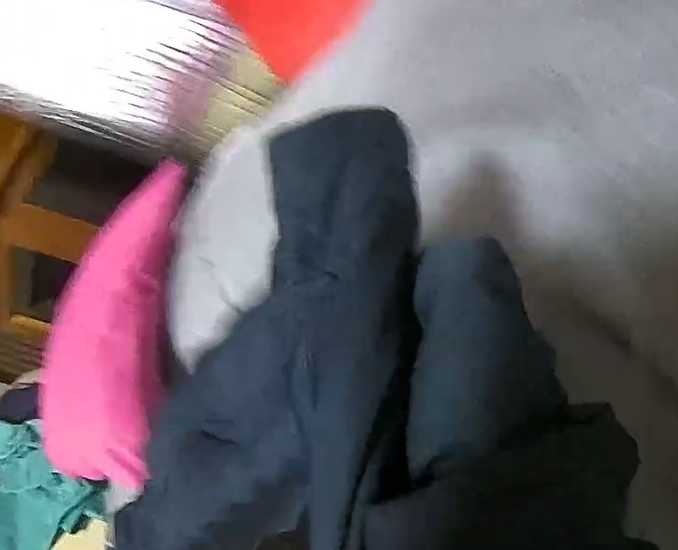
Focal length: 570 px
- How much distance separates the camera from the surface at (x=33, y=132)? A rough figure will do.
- It's roughly 41 inches from the lens.
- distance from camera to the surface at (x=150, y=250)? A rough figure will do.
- Looks like 27 inches.
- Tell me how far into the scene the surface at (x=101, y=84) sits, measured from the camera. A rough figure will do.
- Roughly 38 inches from the viewpoint.
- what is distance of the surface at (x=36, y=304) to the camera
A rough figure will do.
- That's 47 inches.
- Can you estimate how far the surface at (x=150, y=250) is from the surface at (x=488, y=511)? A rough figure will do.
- Around 26 inches.
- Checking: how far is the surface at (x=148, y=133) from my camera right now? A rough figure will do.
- I'd say 42 inches.
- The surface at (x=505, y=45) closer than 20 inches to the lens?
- Yep
